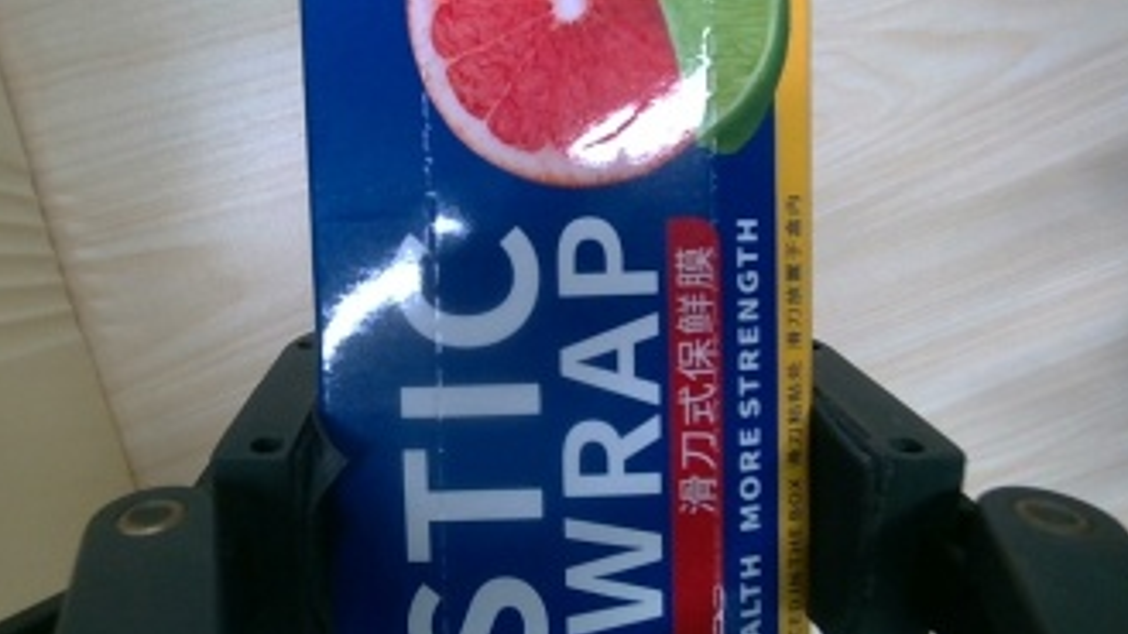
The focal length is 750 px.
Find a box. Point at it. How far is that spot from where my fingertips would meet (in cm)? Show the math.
Where the fingertips would meet: at (540, 382), depth: about 11.4 cm
Box: at (560, 66), depth: about 7.6 cm
Ahead = object depth - fingertip depth = 7.6 - 11.4 = -3.8 cm
Right of the fingertips: about -0.1 cm
Down from the fingertips: about -3.5 cm
Distance = sqrt(ahead^2 + right^2 + down^2) = sqrt((-3.8)^2 + (-0.1)^2 + (-3.5)^2) = 5.2 cm
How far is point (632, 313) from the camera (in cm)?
7.8
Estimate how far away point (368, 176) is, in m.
0.077
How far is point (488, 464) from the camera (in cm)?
7.9
